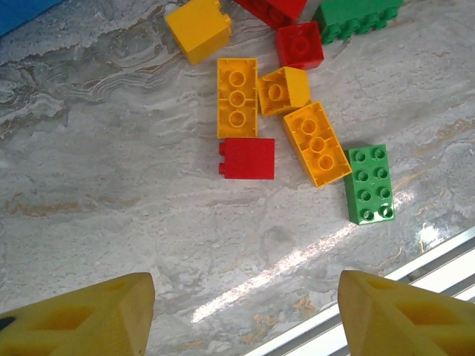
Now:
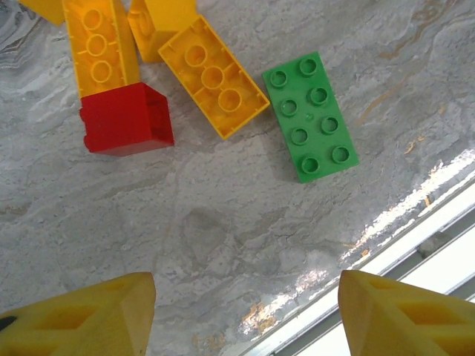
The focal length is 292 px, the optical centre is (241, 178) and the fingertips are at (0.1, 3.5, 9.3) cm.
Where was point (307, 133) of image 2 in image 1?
[370, 194]
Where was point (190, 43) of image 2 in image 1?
[306, 117]
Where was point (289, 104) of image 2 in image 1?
[363, 174]
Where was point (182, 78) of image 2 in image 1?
[296, 139]
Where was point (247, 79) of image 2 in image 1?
[341, 152]
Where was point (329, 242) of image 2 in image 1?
[360, 262]
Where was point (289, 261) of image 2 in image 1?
[332, 271]
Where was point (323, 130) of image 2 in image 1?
[380, 195]
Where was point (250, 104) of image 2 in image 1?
[339, 168]
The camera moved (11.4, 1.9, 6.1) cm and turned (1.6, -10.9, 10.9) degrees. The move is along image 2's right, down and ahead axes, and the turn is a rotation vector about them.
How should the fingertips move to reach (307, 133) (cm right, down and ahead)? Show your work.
Match in image 1: (370, 194)
Lens distortion: small
With the camera's turn undone = (370, 194) rotated by (-1.6, 10.9, -10.9) degrees = (445, 171)
Shift in x = 445 - 307 = 138 px
Pixels from centre = 445 - 241 = 204 px
Depth = (focal length * move right - pixels from centre * move ahead) / shift = (292 * 11.4 - 204 * 6.1) / 138 = (3328.8 - 1244.4) / 138 = 2084.4 / 138 = 15.1 cm
Right of the camera = (x - centre x) * depth / focal length = (307 - 241) * 15.1 / 292 = 3.4 cm
Down from the camera = (y - centre y) * depth / focal length = (133 - 178) * 15.1 / 292 = -2.3 cm
Offset = (right, down, depth) - fingertips = (3.4, -2.3, 15.1) - (0.1, 3.5, 9.3) = (3.3, -5.8, 5.8) cm
Between the fingers? no
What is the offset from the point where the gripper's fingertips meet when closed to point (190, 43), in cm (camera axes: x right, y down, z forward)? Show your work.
Match in image 1: (306, 117)
Lens distortion: small
With the camera's turn undone = (306, 117) rotated by (-1.6, 10.9, -10.9) degrees = (354, 105)
Shift in x = 354 - 190 = 164 px
Pixels from centre = 354 - 241 = 113 px
Depth = (focal length * move right - pixels from centre * move ahead) / shift = (292 * 11.4 - 113 * 6.1) / 164 = (3328.8 - 689.3) / 164 = 2639.5 / 164 = 16.1 cm
Right of the camera = (x - centre x) * depth / focal length = (190 - 241) * 16.1 / 292 = -2.8 cm
Down from the camera = (y - centre y) * depth / focal length = (43 - 178) * 16.1 / 292 = -7.4 cm
Offset = (right, down, depth) - fingertips = (-2.8, -7.4, 16.1) - (0.1, 3.5, 9.3) = (-2.9, -10.9, 6.8) cm
Between the fingers? no
